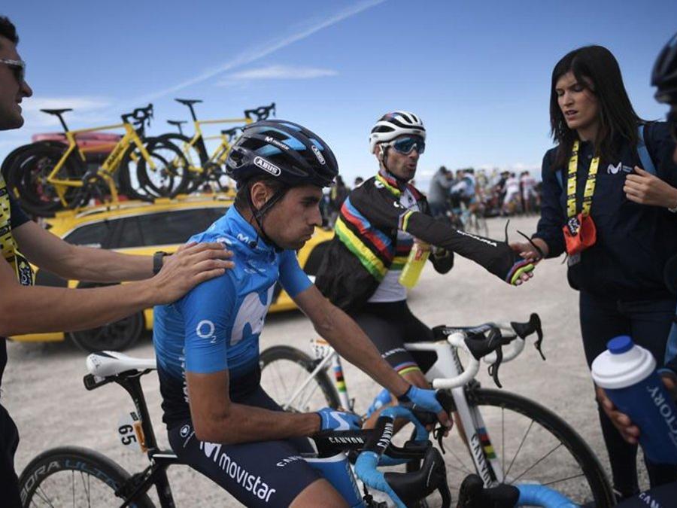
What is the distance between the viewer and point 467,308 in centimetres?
852

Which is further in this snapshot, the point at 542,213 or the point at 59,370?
the point at 59,370

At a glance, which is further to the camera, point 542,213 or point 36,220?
point 36,220

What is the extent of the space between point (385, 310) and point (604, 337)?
1184 mm

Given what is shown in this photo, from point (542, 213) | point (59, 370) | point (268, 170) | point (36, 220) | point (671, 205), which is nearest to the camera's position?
point (268, 170)

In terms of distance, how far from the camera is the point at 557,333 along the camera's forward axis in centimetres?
697

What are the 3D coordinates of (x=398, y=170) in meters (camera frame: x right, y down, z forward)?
(0.35, -0.50, 3.37)

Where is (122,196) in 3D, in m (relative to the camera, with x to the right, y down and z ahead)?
(-4.28, -1.15, 10.65)

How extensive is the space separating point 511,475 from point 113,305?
10.1 feet

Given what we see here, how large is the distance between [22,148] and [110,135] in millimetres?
3699

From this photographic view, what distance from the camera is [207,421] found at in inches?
72.6

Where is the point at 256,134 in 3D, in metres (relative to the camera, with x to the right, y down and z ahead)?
(-0.33, -0.48, 2.19)

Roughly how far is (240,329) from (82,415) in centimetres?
401

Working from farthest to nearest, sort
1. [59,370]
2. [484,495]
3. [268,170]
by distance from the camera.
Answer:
[59,370] → [268,170] → [484,495]

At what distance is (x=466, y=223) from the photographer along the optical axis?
19056mm

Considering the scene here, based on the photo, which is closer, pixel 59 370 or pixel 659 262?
pixel 659 262

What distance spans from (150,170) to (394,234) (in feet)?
26.8

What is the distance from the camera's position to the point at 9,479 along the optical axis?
75.5 inches

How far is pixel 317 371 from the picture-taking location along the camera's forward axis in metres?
3.97

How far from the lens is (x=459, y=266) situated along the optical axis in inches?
479

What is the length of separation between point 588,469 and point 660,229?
48.4 inches

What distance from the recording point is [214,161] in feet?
35.7

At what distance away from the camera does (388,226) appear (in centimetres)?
324
